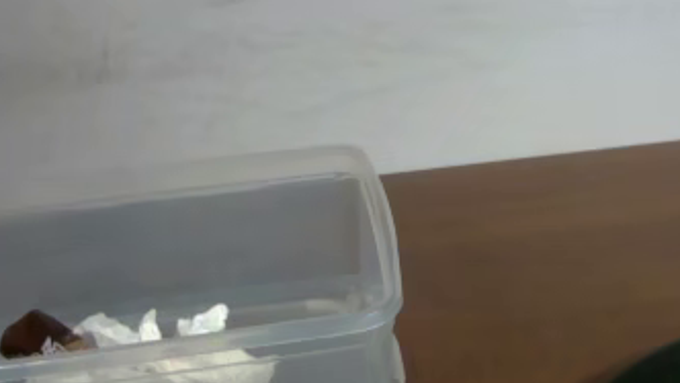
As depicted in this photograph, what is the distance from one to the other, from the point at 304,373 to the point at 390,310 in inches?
1.76

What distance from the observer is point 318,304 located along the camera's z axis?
0.437 m

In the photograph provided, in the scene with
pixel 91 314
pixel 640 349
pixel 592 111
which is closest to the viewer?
pixel 640 349

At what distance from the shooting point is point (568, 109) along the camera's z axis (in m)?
0.617

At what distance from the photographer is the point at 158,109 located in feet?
1.959

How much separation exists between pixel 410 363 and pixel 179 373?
162mm

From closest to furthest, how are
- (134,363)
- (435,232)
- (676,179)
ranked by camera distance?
1. (134,363)
2. (435,232)
3. (676,179)

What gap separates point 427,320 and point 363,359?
0.164 metres

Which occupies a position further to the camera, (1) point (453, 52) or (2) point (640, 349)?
(1) point (453, 52)

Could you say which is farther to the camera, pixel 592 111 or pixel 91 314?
pixel 592 111

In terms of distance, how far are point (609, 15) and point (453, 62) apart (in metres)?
0.144

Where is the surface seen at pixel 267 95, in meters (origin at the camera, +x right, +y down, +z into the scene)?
(-0.061, -0.082, 0.597)

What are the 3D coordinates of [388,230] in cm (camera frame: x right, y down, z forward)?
(2.3, 1.8, 30.9)

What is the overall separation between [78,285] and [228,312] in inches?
3.85

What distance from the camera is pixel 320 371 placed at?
0.261m

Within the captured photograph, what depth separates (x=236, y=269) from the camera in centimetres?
44.2

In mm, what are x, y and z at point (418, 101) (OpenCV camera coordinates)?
(72, -80, 606)

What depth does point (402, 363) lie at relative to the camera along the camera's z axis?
0.376 meters

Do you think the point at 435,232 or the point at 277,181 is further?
the point at 435,232

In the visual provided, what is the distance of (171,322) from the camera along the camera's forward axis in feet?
1.425

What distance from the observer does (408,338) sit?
398mm

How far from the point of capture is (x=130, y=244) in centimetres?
43.2

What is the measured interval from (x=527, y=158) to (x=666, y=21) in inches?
6.77
